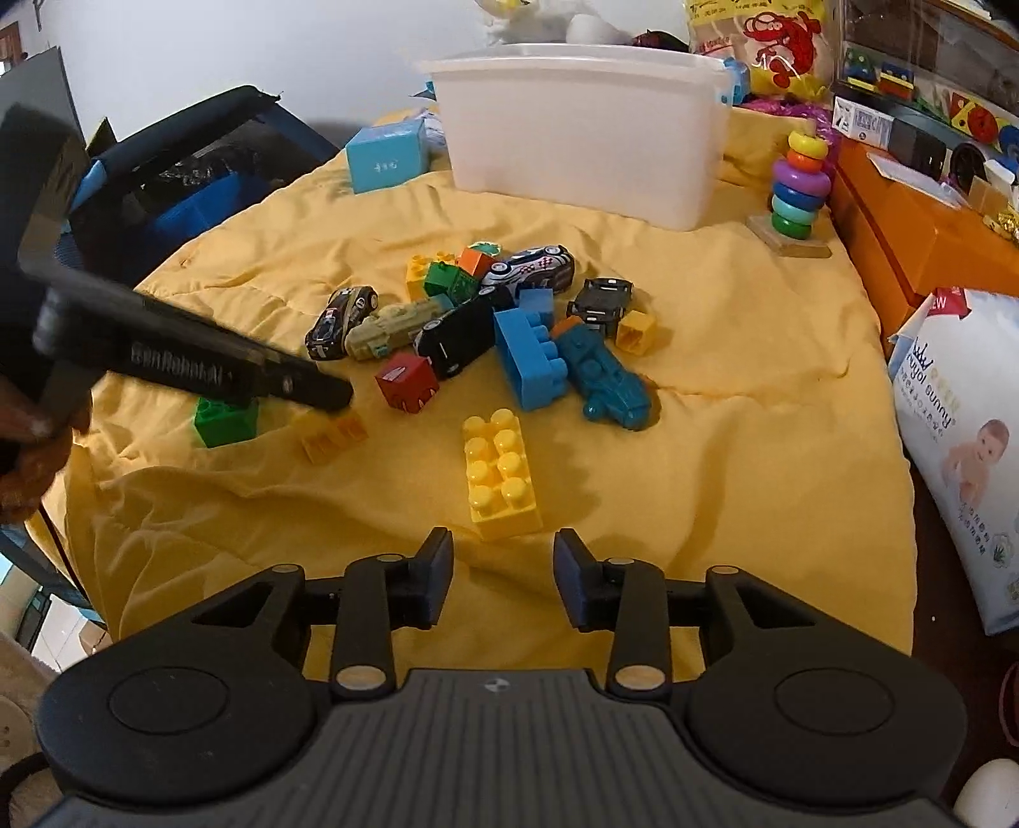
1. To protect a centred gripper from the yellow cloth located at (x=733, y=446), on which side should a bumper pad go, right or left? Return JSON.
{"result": "right"}
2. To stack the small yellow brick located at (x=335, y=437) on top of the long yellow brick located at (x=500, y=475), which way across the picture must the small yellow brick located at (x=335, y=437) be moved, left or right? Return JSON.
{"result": "right"}
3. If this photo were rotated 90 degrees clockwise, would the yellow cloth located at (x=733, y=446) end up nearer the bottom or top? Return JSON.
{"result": "bottom"}
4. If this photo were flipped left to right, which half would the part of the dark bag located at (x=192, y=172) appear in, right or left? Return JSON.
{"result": "right"}
